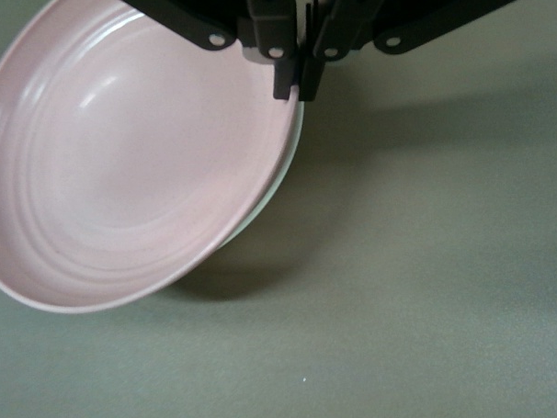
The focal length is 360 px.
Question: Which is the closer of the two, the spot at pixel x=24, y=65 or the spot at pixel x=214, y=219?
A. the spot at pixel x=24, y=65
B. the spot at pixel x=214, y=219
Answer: B

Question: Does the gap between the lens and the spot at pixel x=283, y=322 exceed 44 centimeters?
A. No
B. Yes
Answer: A

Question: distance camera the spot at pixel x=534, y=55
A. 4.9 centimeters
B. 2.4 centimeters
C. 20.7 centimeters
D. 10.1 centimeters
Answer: C

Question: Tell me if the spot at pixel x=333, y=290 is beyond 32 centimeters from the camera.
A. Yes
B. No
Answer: B

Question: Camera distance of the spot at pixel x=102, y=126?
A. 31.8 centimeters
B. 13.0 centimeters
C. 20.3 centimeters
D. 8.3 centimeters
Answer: C

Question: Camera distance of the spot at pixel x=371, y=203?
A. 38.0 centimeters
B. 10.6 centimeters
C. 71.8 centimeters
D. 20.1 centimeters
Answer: D

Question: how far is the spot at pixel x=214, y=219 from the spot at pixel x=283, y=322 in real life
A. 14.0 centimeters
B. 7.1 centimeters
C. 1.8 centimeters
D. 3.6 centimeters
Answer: B

